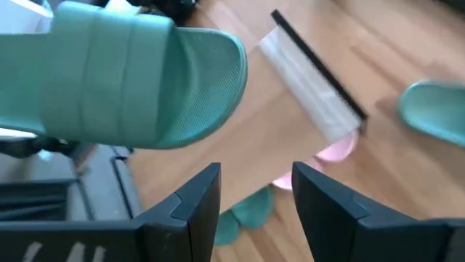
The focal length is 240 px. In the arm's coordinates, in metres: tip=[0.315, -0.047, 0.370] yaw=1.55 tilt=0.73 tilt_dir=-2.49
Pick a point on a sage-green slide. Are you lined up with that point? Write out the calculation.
Sage-green slide: pixel (431, 102)
Where the gripper would land, going straight down: (343, 176)
Error right in the picture ~ 0.140 m
Error up in the picture ~ 0.114 m
Picture right, in the arm's axes = (cos(yaw), sin(yaw)) = (cos(1.55), sin(1.55)) = (0.021, 1.000)
Picture up, in the arm's axes = (-sin(yaw), cos(yaw)) = (-1.000, 0.021)
Move = error right * picture right + error up * picture up = 0.140 * (0.021, 1.000) + 0.114 * (-1.000, 0.021) = (-0.111, 0.142) m
Target = tip + move = (0.315, -0.047) + (-0.111, 0.142) = (0.204, 0.095) m
Length of the move = sqrt((-0.111)**2 + 0.142**2) = 0.180 m
Lined up (within 0.02 m)? 0.180 >= 0.02, so no
